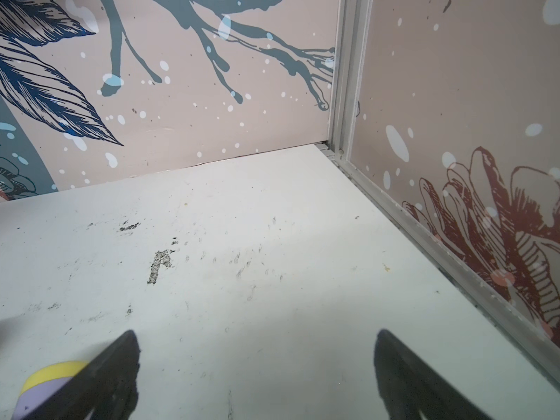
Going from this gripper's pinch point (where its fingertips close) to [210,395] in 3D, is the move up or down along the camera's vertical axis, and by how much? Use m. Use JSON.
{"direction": "down", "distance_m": 0.077}

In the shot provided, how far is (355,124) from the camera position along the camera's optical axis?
477mm

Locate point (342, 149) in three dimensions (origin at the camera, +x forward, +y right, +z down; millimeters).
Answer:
(511, 128, -118)

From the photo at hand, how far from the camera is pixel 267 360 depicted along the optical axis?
188 millimetres

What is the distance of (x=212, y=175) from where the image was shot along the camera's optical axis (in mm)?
406

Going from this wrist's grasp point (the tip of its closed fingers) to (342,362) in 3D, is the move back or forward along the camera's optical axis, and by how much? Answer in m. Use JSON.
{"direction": "forward", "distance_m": 0.093}

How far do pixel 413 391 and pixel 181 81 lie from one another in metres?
0.462

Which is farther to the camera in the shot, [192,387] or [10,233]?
[10,233]

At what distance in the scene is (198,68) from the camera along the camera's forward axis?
39.1 cm

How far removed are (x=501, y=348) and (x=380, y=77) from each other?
13.65 inches

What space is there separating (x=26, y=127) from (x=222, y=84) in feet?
1.113

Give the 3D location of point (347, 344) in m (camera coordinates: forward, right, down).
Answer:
(0.199, 0.053, 0.102)

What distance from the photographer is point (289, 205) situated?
0.337 m

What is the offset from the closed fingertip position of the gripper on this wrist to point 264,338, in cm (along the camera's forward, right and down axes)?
(10.6, -0.5, 5.2)

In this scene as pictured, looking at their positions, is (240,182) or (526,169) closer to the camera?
(526,169)

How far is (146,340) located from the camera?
7.76 inches

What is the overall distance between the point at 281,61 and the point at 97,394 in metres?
0.469

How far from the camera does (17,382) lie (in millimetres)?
170

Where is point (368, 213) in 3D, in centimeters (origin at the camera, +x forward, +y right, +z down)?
(32.0, 11.3, 0.4)

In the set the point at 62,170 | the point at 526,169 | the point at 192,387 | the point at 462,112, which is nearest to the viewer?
the point at 192,387

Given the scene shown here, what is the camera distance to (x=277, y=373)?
18.2cm

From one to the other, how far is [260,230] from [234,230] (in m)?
0.034

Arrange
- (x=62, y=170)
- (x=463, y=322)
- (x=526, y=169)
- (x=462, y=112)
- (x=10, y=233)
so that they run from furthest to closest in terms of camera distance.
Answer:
(x=62, y=170), (x=10, y=233), (x=462, y=112), (x=526, y=169), (x=463, y=322)

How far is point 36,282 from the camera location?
239 mm

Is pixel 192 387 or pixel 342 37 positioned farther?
pixel 342 37

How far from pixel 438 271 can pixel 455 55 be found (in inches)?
8.47

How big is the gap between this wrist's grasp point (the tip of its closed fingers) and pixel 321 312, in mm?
137
